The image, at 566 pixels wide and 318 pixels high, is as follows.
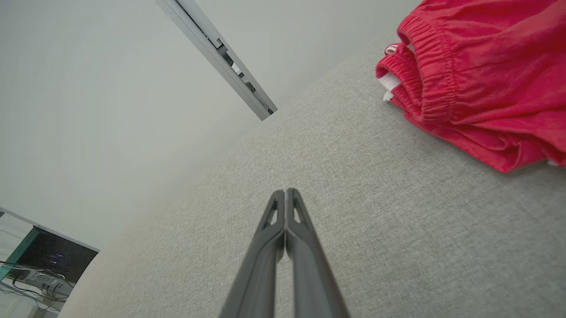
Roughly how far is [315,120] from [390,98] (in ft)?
0.303

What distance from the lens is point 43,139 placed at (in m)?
0.575

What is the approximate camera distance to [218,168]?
363 mm

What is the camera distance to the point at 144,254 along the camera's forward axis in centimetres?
31.9

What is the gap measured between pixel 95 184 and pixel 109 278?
47.3cm

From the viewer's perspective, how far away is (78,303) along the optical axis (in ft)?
1.295

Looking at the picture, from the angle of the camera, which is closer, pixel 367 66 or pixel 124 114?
pixel 367 66

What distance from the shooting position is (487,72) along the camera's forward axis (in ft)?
0.362

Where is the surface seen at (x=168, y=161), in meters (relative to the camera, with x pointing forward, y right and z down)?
(0.689, -0.360, 0.013)

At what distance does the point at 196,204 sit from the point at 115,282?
18.6cm

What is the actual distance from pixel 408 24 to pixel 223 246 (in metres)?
0.246

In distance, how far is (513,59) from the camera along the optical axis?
104 mm

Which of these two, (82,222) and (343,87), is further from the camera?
(82,222)

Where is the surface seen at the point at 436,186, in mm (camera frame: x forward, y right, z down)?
(139, 100, 18)

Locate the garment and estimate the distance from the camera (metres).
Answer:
(477, 75), 0.113 metres

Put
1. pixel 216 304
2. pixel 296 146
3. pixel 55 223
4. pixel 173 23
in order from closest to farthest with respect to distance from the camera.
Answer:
pixel 216 304
pixel 296 146
pixel 173 23
pixel 55 223

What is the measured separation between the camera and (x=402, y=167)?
0.527ft

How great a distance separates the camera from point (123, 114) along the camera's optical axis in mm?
580
